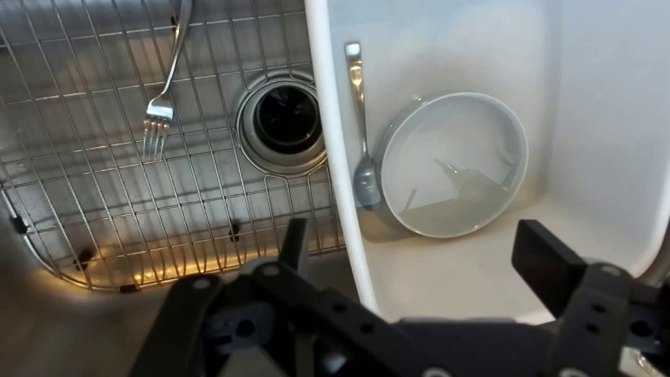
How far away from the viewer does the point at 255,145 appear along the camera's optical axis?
1.588 ft

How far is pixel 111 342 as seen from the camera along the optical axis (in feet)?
1.45

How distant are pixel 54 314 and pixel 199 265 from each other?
0.17 m

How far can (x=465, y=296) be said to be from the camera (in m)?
0.40

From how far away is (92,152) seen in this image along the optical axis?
44.3 centimetres

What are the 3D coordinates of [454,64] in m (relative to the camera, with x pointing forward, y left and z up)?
(0.444, -0.135, 0.145)

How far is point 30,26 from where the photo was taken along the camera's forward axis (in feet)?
1.26

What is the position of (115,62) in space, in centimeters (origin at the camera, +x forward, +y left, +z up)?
(41.0, 23.7, 13.7)

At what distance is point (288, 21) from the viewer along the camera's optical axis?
424mm

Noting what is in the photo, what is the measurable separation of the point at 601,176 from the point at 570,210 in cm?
6.0

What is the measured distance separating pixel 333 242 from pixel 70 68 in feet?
1.21

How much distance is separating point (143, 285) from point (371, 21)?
435 millimetres

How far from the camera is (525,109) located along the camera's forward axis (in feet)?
1.55

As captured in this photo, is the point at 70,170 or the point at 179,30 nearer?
the point at 179,30

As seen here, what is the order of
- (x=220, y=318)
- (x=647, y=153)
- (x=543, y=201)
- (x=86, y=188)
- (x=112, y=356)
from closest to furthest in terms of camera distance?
(x=220, y=318), (x=647, y=153), (x=112, y=356), (x=86, y=188), (x=543, y=201)

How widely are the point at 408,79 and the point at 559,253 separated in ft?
1.15

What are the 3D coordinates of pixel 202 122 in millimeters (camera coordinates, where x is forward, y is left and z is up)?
(452, 159, 80)

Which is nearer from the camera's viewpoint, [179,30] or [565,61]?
[179,30]

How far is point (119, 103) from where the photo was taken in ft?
1.40

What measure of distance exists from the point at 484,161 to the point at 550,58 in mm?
139

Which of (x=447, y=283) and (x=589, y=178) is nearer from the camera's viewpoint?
(x=447, y=283)

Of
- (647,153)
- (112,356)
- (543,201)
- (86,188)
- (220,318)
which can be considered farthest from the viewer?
(543,201)

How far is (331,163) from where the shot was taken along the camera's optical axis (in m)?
0.30
